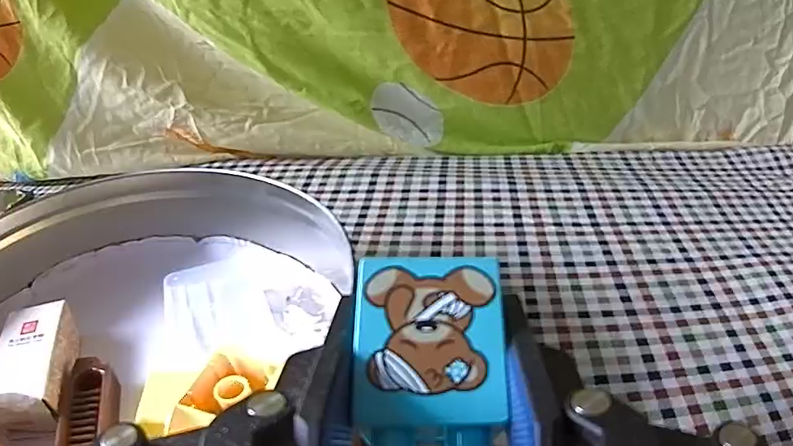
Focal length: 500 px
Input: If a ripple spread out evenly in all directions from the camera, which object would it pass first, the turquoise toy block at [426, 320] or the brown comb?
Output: The turquoise toy block.
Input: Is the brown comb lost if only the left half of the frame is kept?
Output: No.
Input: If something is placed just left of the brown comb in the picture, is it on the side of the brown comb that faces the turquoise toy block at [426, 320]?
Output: No.
